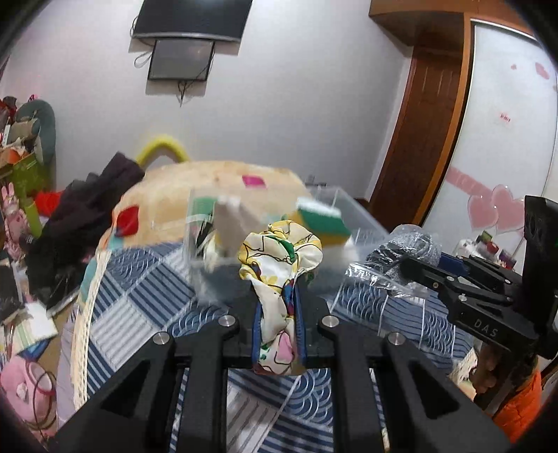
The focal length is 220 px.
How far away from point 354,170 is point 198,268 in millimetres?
2230

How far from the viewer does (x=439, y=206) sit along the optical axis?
109.2 centimetres

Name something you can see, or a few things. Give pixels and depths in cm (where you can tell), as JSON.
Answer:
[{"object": "clear plastic bin", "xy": [353, 213]}, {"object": "yellow flowered cloth", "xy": [279, 258], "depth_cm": 12.2}, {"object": "beige blanket", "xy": [168, 195], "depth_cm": 53.5}]

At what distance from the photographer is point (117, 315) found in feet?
0.61

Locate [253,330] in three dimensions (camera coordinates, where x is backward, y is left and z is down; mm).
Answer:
(-76, 10, 40)

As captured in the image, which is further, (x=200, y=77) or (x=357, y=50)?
(x=357, y=50)

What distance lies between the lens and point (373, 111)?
1800 mm

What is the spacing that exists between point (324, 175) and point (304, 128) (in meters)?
0.54

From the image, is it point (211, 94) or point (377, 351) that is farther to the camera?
point (211, 94)

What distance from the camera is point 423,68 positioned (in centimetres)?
138.5

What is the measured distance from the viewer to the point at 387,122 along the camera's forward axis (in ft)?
6.37

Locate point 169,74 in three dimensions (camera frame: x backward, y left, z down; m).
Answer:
(-0.961, 0.677, -0.938)

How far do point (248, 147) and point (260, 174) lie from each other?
31.34 inches

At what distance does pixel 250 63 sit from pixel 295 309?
1.61m

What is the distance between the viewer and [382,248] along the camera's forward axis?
17.5cm

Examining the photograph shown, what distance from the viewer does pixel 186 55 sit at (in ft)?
3.06

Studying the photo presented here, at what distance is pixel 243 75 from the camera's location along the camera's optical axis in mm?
1218

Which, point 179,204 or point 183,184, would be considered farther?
point 183,184
